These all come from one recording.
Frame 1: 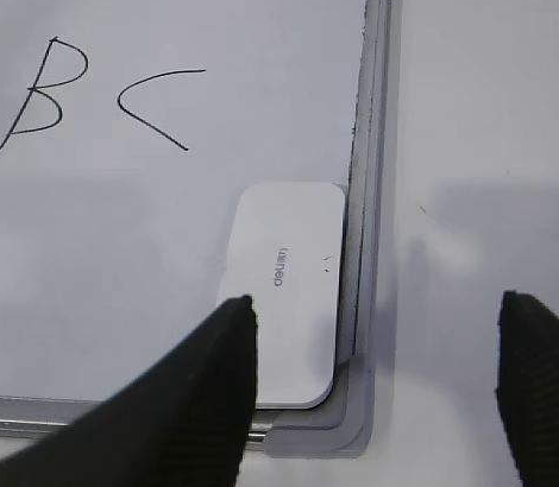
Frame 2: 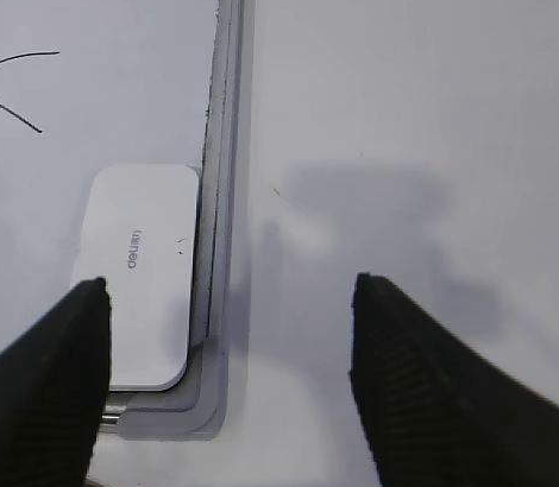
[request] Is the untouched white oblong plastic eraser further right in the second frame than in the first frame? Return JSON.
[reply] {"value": "no"}
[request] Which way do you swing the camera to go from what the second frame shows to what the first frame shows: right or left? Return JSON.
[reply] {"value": "left"}
